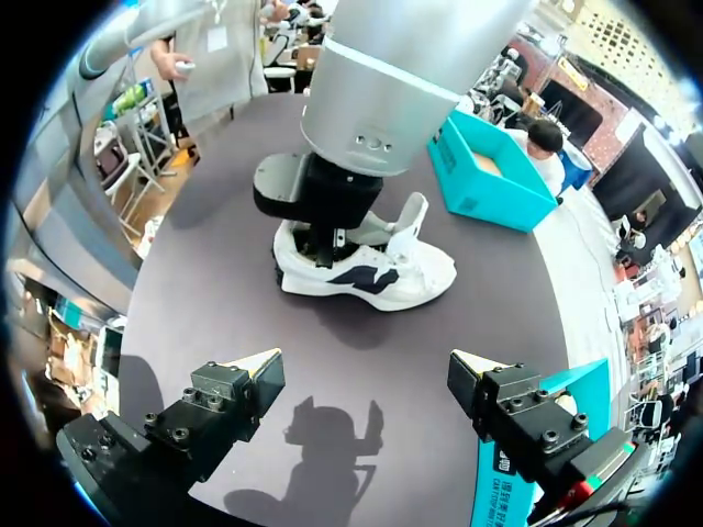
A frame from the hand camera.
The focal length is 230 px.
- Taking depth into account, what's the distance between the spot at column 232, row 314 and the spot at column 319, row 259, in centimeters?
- 19.1 cm.
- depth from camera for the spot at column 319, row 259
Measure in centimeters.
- 23.2 cm.
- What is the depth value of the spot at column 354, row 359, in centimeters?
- 32.0 cm.
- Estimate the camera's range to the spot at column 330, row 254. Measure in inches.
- 9.2 in.
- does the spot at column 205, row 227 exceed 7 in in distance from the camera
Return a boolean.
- True
